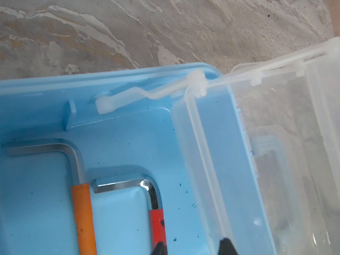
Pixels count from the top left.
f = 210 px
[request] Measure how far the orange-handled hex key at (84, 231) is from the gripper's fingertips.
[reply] about 9 cm
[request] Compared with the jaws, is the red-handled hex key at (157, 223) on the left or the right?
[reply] left
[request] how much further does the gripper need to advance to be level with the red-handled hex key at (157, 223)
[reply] about 6 cm
